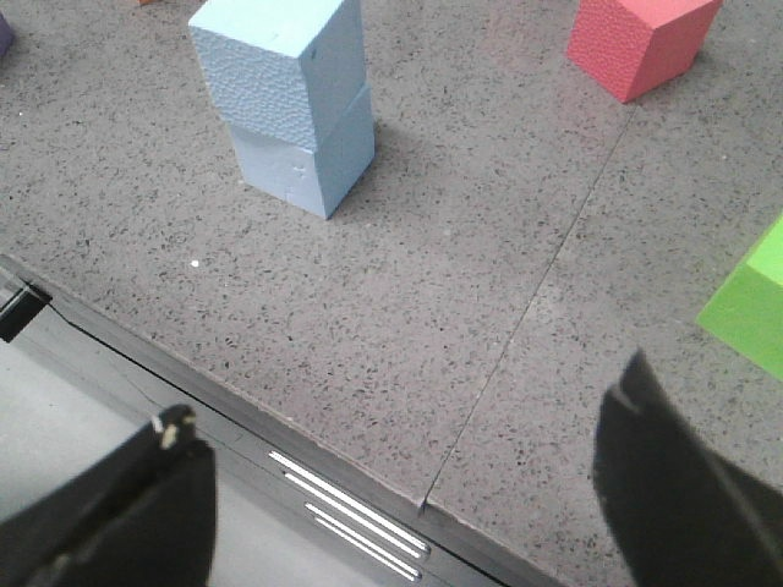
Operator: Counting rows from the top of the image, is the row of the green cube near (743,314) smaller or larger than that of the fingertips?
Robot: The row number is smaller for the green cube near (743,314).
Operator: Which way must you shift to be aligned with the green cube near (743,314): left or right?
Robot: That's right.
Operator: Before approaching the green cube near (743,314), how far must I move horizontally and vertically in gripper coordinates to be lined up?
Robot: It's 16.8 centimetres right and 4.9 centimetres down.
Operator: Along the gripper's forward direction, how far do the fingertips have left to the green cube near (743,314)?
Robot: 17.3 centimetres.
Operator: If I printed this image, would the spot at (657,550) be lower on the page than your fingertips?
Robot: Yes.
